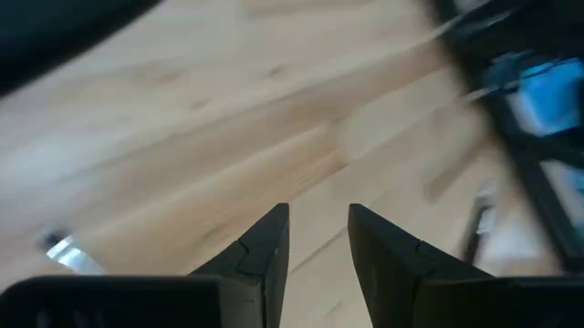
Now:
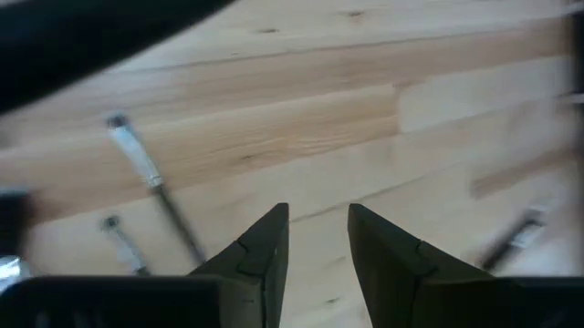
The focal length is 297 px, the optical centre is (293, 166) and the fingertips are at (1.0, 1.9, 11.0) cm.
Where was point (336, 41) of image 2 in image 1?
[265, 98]
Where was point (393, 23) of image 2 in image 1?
[310, 71]
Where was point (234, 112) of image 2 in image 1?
[185, 190]
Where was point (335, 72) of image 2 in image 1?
[272, 124]
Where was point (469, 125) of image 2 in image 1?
[404, 139]
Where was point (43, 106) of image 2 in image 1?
out of view
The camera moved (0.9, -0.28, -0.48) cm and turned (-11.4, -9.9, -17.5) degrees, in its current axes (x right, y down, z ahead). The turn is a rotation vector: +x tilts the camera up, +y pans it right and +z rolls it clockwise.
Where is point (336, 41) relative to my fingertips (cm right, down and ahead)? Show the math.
Same point in image 1: (265, 98)
Lens distortion: small
Without the rotation = (265, 98) rotated by (11.4, 9.9, 17.5) degrees = (349, 34)
Disparity in x = 349 - 336 = 13 px
Pixels from centre = 349 - 293 = 56 px
Depth = (focal length * move right - pixels from centre * move ahead) / disparity = (297 * 0.9 - 56 * (-0.48)) / 13 = (267.3 - (-26.88)) / 13 = 294.18 / 13 = 22.6 cm
Right of the camera = (x - centre x) * depth / focal length = (336 - 293) * 22.6 / 297 = 3.3 cm
Down from the camera = (y - centre y) * depth / focal length = (41 - 166) * 22.6 / 297 = -9.5 cm
From the fingertips = (right, down, depth) - fingertips = (3.3, -9.5, 22.6) - (1.0, 1.9, 11.0) = (2.3, -11.4, 11.6) cm
If I closed now, would that point be between the fingertips? no
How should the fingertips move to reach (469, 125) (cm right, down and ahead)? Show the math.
Same point in image 1: (404, 139)
Lens distortion: small, but there's too little parallax to triangulate reliably
Depth by eye ≈ 29.1 cm
Right of the camera ≈ 17.4 cm
Down from the camera ≈ -4.1 cm
From the fingertips = (right, down, depth) - fingertips = (17.4, -4.1, 29.1) - (1.0, 1.9, 11.0) = (16.4, -6.0, 18.1) cm
If I closed now, would that point be between the fingertips? no
